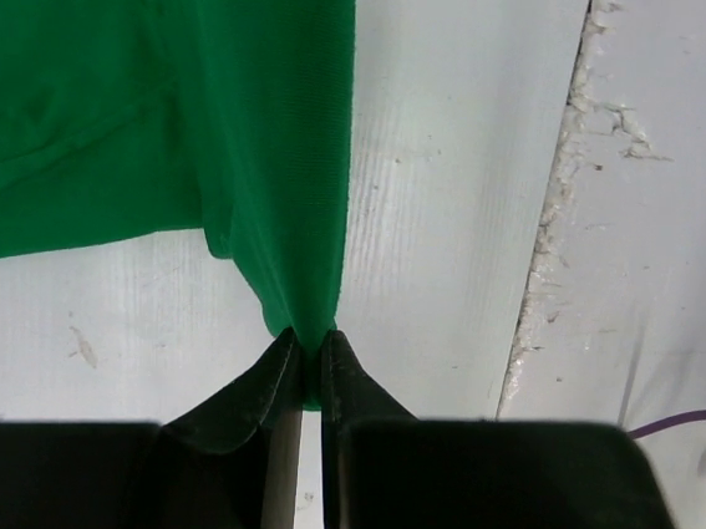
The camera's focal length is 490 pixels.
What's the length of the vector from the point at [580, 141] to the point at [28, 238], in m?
0.342 m
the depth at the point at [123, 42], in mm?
245 mm
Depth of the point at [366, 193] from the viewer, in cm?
30.3 cm
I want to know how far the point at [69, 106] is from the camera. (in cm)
24.5 cm
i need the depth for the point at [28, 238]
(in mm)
258 mm
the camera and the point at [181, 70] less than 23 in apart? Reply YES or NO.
YES
